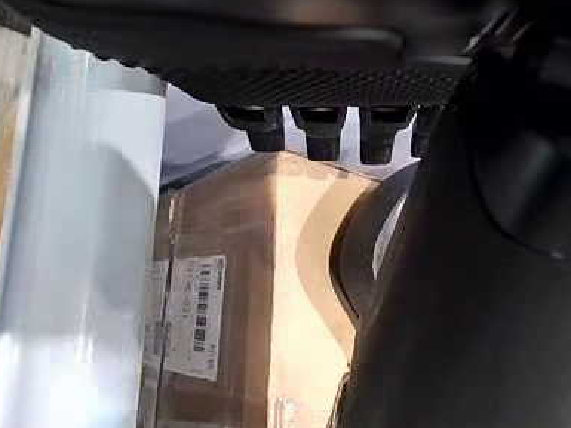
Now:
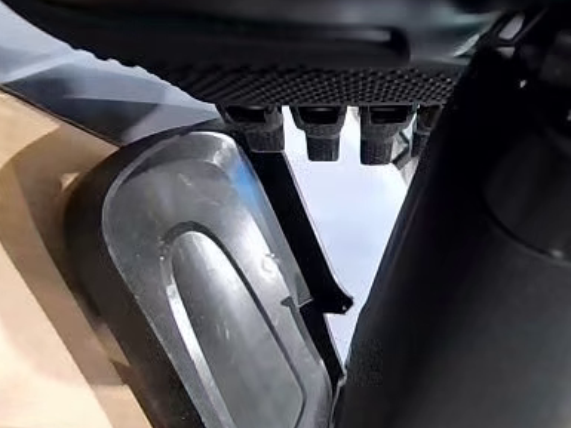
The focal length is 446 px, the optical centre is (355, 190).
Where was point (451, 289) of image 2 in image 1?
on the gripper
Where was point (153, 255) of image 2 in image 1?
hidden
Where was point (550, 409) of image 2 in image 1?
on the gripper
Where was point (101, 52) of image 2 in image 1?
on the gripper
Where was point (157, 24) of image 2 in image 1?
on the gripper
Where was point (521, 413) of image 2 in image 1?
on the gripper
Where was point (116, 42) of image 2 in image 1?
on the gripper
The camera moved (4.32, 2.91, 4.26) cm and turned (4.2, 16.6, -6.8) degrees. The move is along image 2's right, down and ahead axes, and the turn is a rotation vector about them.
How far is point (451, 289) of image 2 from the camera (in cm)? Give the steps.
Same point in image 1: it moves with the camera, so can't triangulate
Depth ~ 6.0 cm
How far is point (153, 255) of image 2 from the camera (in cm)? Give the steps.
Same point in image 1: hidden, so can't triangulate
Depth ~ 23.9 cm
